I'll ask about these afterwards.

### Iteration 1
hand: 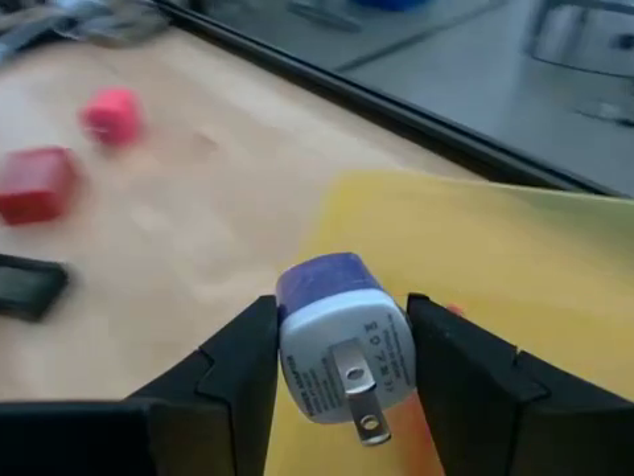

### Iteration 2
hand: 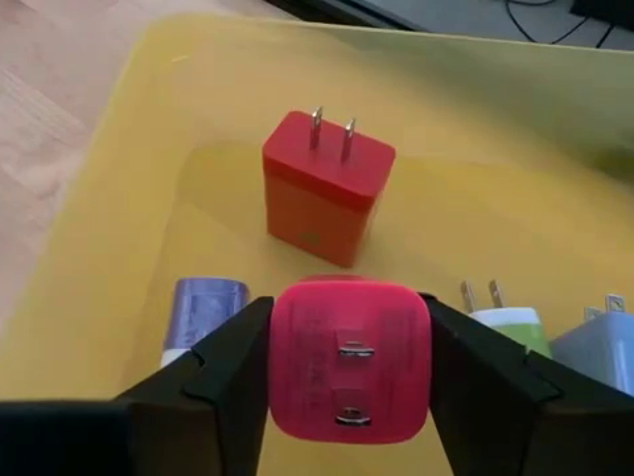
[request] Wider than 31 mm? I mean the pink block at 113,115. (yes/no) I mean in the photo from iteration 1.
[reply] Yes.
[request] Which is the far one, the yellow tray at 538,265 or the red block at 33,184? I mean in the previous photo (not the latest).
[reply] Farther: the red block
